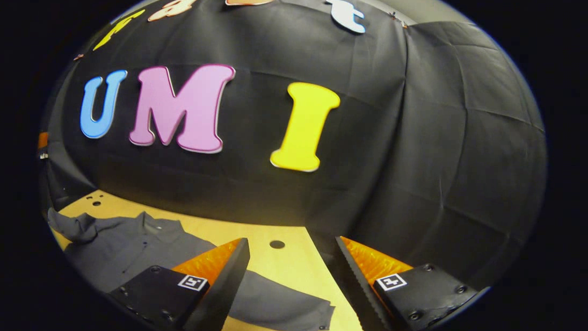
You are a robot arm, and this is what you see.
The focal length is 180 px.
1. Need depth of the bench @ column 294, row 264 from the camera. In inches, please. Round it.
17 inches
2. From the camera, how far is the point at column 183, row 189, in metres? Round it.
0.52 metres
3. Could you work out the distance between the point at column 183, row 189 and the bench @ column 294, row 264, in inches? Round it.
18 inches
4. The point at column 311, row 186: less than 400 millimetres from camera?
no
